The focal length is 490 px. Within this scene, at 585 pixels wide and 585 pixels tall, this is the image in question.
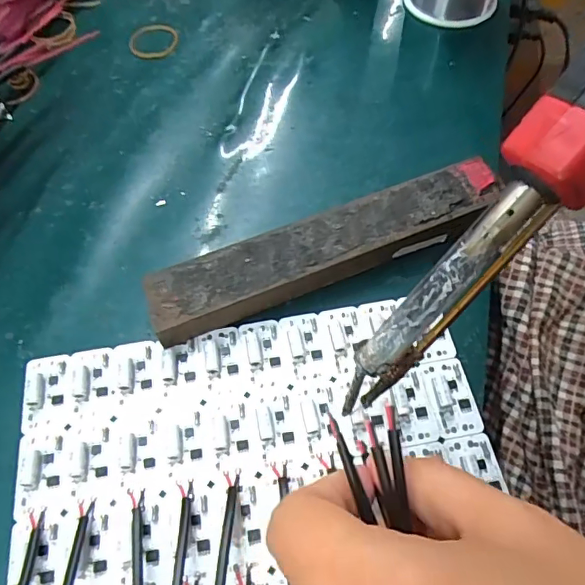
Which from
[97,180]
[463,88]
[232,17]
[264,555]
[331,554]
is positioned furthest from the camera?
[232,17]

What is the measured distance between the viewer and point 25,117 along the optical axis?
31.7 centimetres

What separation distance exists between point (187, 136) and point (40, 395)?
17.2 cm

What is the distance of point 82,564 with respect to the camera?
0.619 ft

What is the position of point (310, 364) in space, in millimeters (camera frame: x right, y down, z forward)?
(9, 33, 228)

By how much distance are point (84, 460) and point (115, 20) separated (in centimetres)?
31.8

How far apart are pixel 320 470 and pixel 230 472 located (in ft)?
0.123

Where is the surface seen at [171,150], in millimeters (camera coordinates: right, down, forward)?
(-73, -86, 297)

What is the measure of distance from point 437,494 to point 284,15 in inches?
13.41

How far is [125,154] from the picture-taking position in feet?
0.971

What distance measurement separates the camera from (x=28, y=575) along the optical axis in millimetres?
188

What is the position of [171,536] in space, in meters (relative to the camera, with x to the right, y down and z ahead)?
(-0.046, 0.093, 0.188)

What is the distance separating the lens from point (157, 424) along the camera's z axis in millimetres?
216

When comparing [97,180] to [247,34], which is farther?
[247,34]

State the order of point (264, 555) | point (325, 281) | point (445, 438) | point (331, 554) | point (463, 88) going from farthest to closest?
point (463, 88), point (325, 281), point (445, 438), point (264, 555), point (331, 554)

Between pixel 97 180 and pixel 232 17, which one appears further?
pixel 232 17

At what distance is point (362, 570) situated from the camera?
109 mm

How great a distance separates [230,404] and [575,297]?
0.713 ft

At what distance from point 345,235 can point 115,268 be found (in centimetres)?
12.0

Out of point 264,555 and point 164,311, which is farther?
point 164,311

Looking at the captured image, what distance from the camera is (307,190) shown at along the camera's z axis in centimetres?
28.2

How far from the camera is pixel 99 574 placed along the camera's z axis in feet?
0.615

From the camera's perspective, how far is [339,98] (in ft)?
1.041
